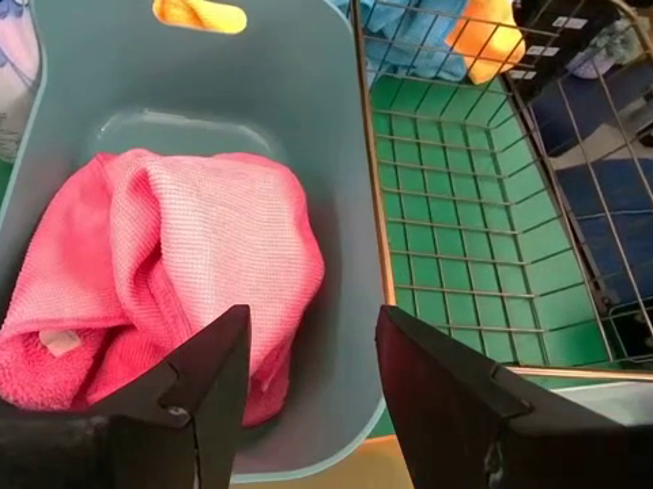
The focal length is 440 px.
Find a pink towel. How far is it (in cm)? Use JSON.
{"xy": [173, 238], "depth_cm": 19.0}
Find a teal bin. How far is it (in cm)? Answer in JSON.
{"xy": [173, 90], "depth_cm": 33.8}
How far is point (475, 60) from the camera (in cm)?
38.8
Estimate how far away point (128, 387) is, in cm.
6.5
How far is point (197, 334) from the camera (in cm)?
8.6
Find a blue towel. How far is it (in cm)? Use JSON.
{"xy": [403, 27], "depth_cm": 35.8}
